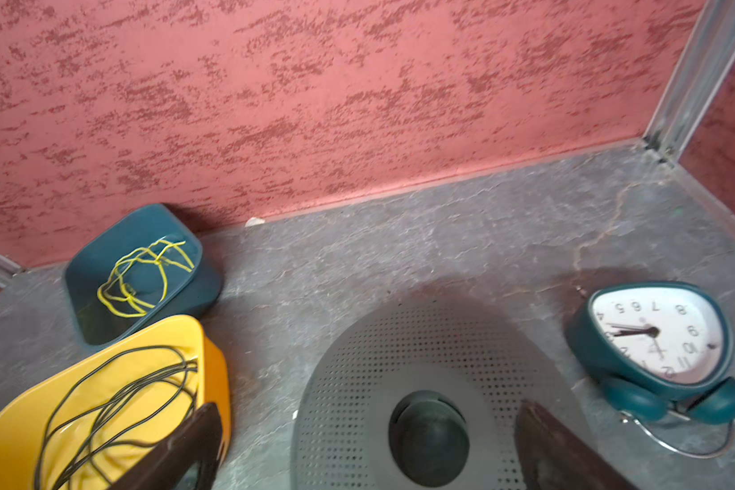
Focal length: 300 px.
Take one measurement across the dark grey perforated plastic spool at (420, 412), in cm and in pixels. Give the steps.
Real size ≈ 19.6 cm
Edges: (298, 412), (580, 412)
Apparent size = 580 - 298 = 282 px
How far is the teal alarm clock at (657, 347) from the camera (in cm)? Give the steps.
Real size ≈ 9.7 cm
Edges: (652, 420), (663, 281)
Apparent size = √((663 - 652)² + (420 - 281)²) = 139 px
Depth = focal length × real size / apparent size = 300 × 9.7 / 139 = 20.9 cm
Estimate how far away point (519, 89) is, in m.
0.381
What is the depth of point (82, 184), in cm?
48.3
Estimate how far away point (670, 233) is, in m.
0.315
